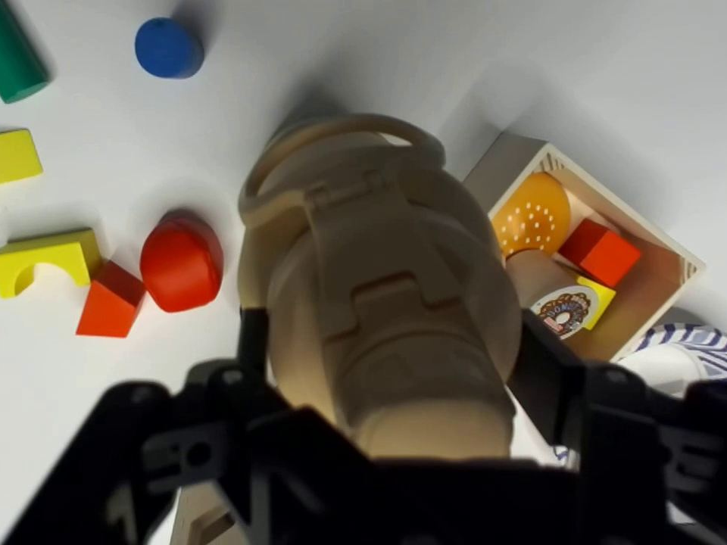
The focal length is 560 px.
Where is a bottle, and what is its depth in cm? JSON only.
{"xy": [389, 250], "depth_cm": 13.8}
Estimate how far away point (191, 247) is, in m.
0.36
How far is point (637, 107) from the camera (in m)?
0.37
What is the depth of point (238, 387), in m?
0.12
